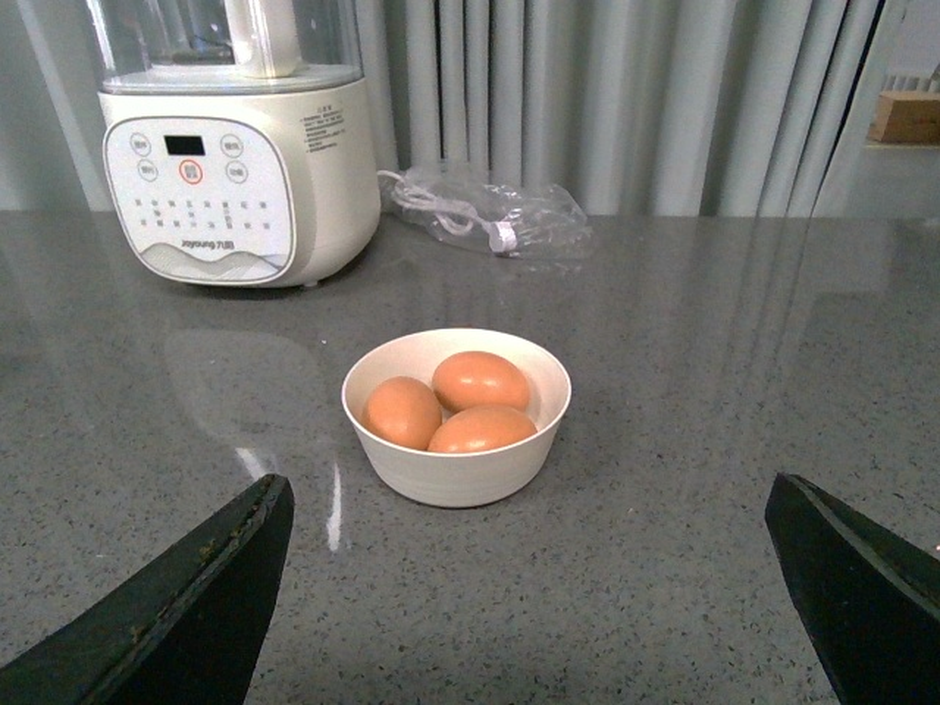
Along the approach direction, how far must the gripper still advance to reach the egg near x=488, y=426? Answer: Approx. 5.9 inches.
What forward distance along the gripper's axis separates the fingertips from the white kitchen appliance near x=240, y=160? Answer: Approx. 14.8 inches.
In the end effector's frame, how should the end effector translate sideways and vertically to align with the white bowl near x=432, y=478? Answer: Left 1.0 inches, down 4.4 inches.
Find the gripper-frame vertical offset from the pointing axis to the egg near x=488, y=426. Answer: Down 3.8 inches.
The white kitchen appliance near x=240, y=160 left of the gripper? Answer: Yes.
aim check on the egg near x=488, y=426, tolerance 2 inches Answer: No.
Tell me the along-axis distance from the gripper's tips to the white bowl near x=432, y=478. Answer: Approx. 5.2 inches.
